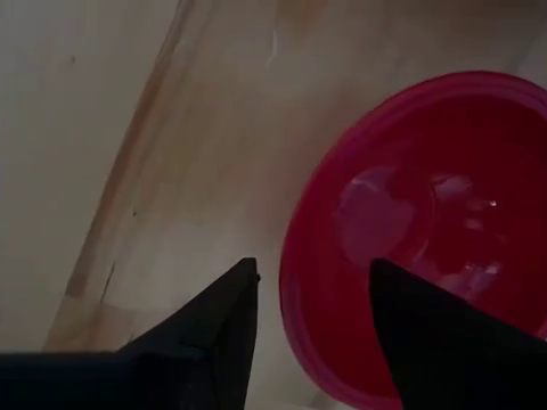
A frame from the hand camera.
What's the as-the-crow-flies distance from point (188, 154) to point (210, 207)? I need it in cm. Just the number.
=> 2.3
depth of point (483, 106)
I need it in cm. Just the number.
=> 12.1
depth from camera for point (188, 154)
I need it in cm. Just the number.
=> 14.3
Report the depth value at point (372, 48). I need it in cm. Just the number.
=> 15.2
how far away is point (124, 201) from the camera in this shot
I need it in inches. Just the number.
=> 5.6
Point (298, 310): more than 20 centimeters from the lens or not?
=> No.
